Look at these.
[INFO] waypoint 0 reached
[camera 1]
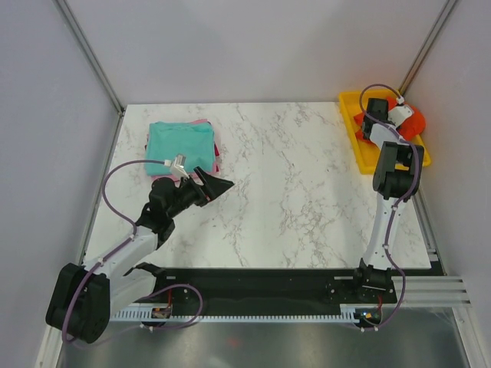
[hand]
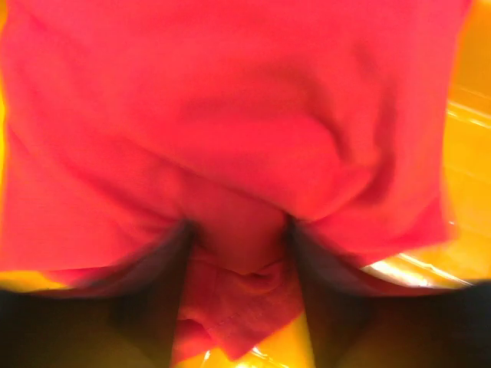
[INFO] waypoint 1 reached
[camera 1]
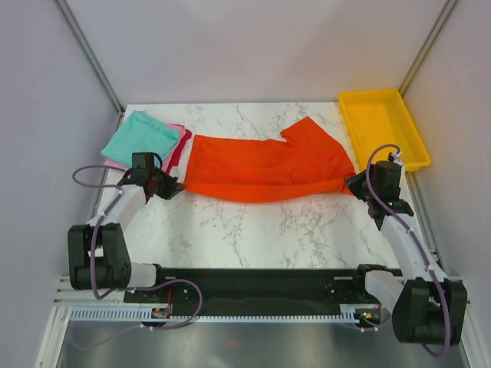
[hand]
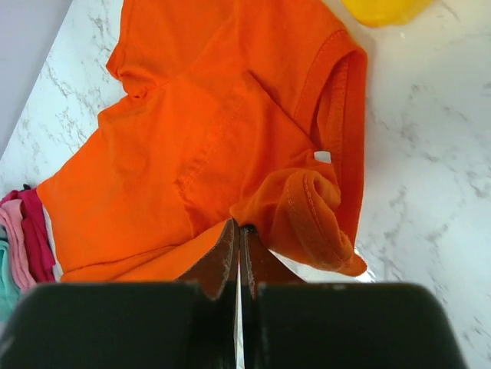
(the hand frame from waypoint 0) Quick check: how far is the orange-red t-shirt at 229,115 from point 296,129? Roughly 2.9 cm in a straight line.
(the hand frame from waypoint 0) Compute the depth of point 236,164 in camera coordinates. That's 12.7 cm.
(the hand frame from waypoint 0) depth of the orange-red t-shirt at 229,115 12.6 cm or so.
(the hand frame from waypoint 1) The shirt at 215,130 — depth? 30.0 cm.
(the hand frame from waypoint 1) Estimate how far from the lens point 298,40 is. Somewhere near 23.6 cm.
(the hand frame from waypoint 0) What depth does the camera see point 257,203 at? Estimated at 13.2 cm.
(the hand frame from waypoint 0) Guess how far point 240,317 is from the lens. The depth is 14.2 cm.
